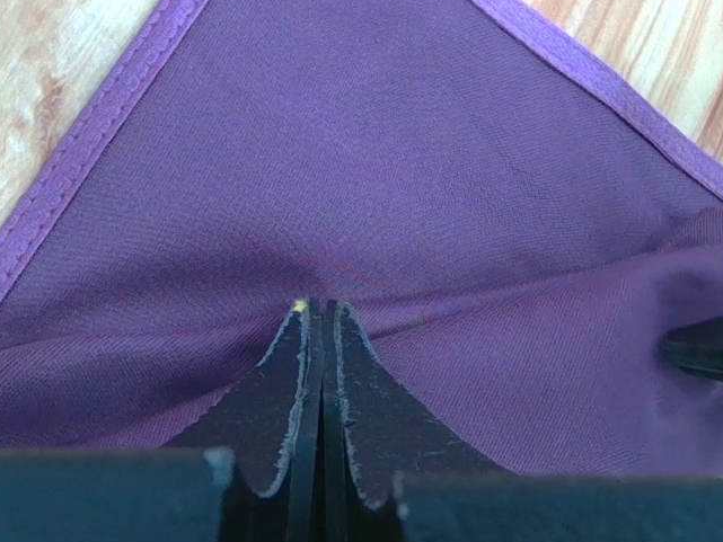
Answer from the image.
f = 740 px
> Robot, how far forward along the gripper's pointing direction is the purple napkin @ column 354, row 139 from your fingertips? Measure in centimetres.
3.7
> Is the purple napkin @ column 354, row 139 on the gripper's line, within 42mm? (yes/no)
yes
